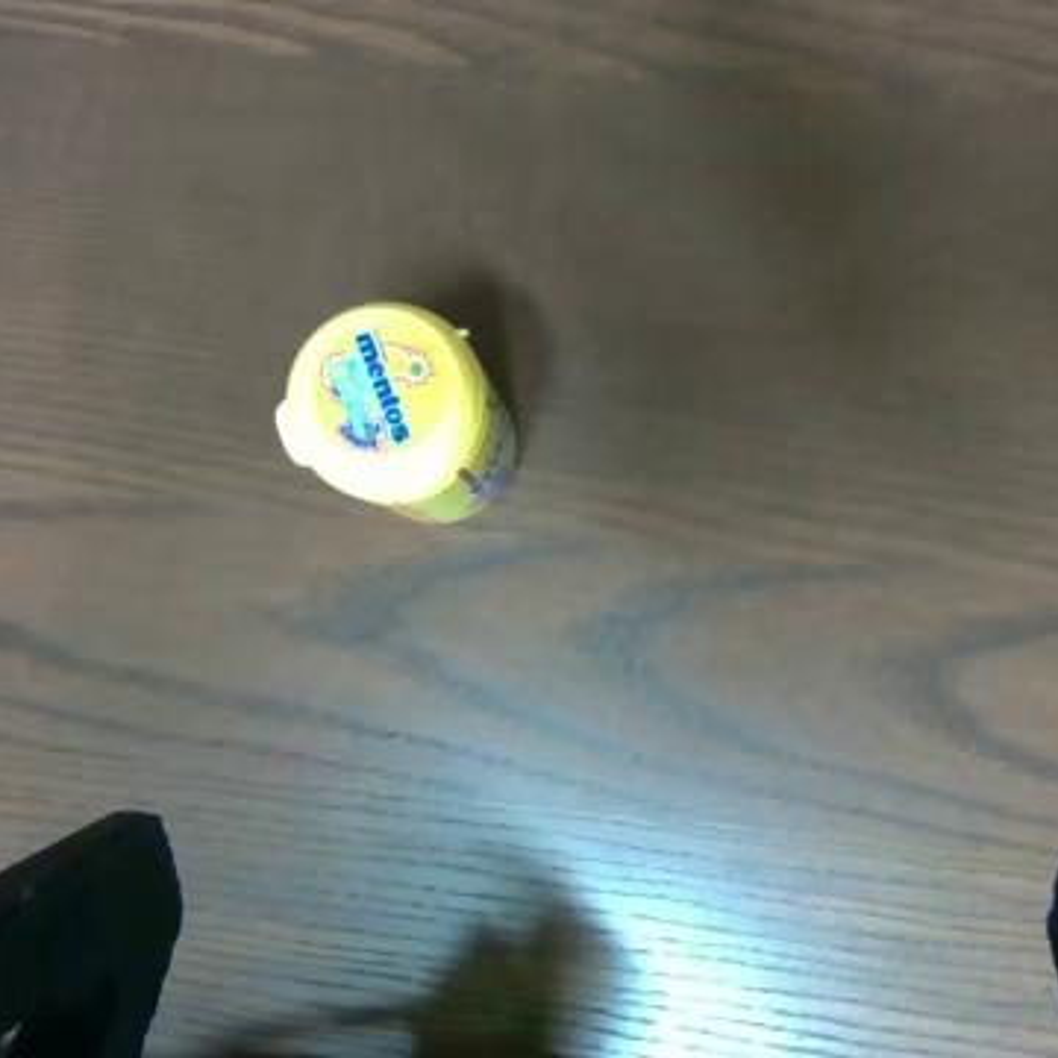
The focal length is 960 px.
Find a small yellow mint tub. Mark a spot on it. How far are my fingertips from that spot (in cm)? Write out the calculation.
Where the fingertips would meet: pixel (597, 868), depth ≈ 9.5 cm
Small yellow mint tub: pixel (395, 415), depth ≈ 26.1 cm
Forward = object depth - fingertip depth = 26.1 - 9.5 = 16.6 cm
Right of the fingertips ≈ -5.7 cm
Down from the fingertips ≈ -6.5 cm
Distance = sqrt(forward^2 + right^2 + down^2) = sqrt(16.6^2 + (-5.7)^2 + (-6.5)^2) = 18.7 cm
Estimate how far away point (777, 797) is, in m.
0.338
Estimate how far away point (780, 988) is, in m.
0.333
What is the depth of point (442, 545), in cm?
35.1
